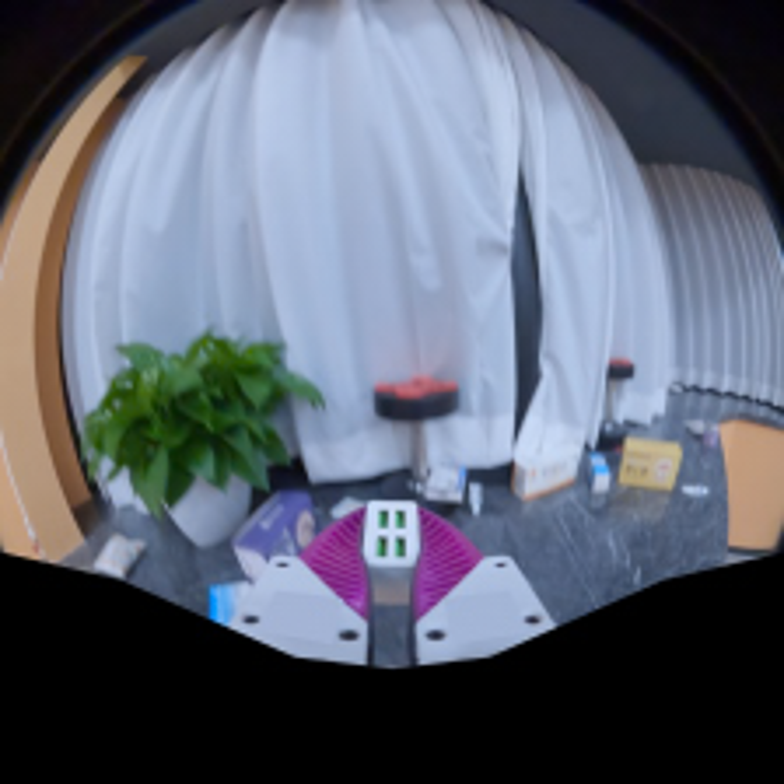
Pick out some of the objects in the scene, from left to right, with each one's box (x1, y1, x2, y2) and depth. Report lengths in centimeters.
- green potted plant: [80, 332, 326, 546]; 38.3 cm
- purple box: [231, 490, 315, 581]; 43.6 cm
- red and black stool: [374, 374, 458, 500]; 51.7 cm
- white and orange box: [511, 448, 581, 500]; 61.1 cm
- red and black stool: [598, 357, 634, 452]; 76.8 cm

